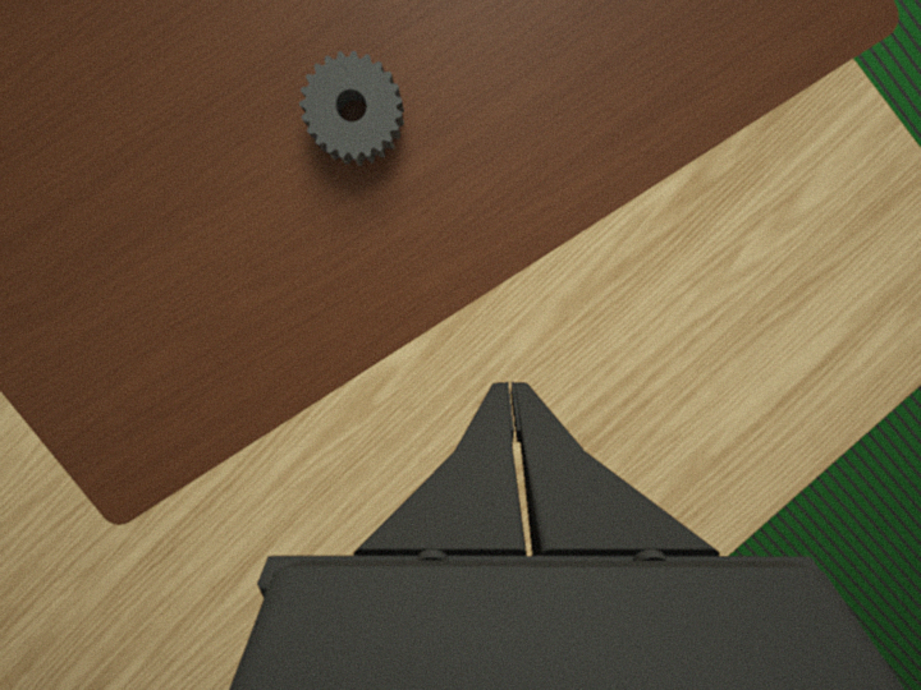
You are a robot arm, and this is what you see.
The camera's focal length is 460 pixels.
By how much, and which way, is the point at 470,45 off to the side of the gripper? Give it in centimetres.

1.2 to the left

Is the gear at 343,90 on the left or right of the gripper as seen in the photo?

left

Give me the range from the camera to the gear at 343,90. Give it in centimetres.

19.2

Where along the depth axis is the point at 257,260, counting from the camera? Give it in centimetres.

21.1

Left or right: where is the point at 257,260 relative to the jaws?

left

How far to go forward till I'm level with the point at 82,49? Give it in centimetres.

12.3

